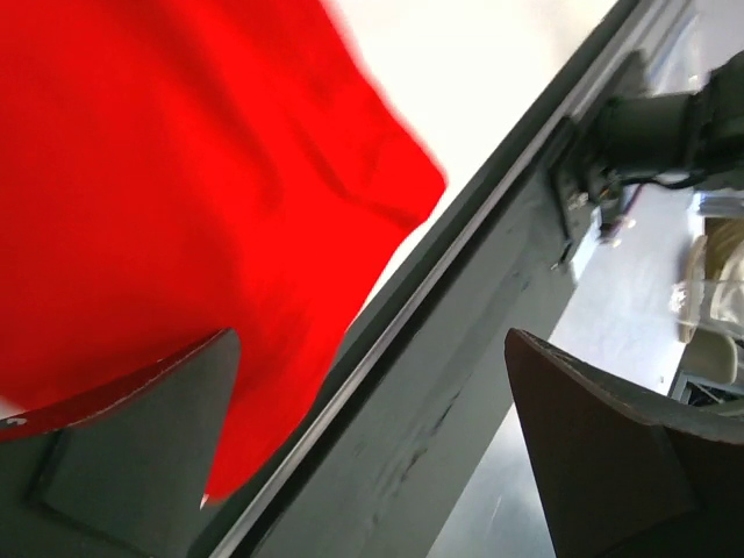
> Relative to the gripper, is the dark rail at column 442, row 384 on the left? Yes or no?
No
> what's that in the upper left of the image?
It's a piece of bright red cloth.
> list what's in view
red cloth, white surface, dark grey rail, gripper fingers, dark cylindrical part, blurry background items
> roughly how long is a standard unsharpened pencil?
about 19 cm
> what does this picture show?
A bright red cloth lies on a white surface and hangs over its dark grey edge, with two dark gripper fingers in the foreground.
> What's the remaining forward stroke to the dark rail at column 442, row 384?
5 centimetres
